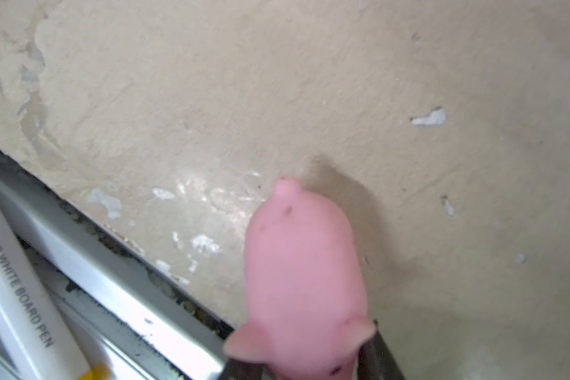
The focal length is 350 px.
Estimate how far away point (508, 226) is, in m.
0.098
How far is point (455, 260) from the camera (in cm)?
10.0
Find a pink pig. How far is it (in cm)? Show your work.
Location: (308, 327)
Endpoints: (245, 278), (367, 301)
Apparent size = sqrt((367 - 245)^2 + (301 - 278)^2) = 124 px
Real size: about 3.1 cm
Distance = focal length * real size / apparent size = 350 * 3.1 / 124 = 8.8 cm
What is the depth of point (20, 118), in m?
0.124
